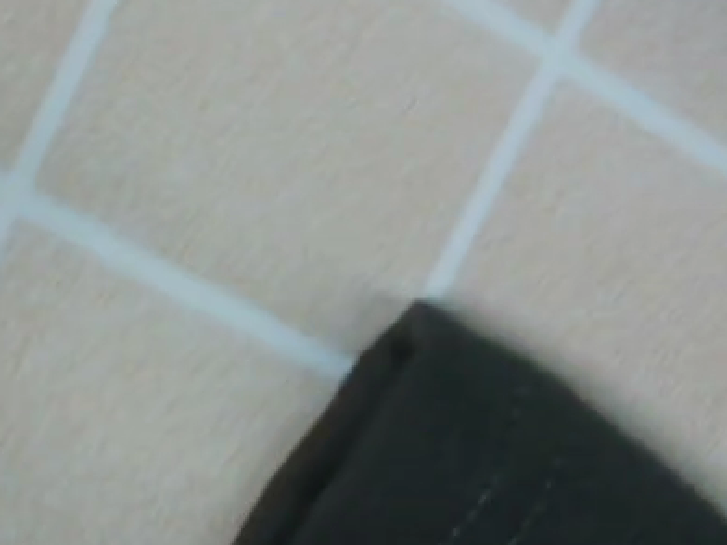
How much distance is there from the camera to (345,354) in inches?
6.77

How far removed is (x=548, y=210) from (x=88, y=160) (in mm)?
49

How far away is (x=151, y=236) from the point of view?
0.163 meters

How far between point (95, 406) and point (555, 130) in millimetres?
56

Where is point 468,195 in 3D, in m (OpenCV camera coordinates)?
(0.011, -0.008, 0.176)

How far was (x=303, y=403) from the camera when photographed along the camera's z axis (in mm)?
170

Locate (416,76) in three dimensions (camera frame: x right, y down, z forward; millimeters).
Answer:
(5, -19, 173)

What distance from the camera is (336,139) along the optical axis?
17.0cm

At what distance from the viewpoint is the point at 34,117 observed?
157mm

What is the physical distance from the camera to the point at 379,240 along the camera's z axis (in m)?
0.173

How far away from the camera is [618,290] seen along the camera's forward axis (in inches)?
7.17

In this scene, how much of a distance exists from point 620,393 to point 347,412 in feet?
0.103

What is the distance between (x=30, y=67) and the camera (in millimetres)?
157

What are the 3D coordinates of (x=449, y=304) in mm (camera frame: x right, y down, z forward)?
(9, 3, 176)

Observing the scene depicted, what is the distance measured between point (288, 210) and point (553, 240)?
0.029m

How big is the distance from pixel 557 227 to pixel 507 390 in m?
0.018

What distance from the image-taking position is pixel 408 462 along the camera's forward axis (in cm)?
17.3

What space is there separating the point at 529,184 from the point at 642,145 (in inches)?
0.51
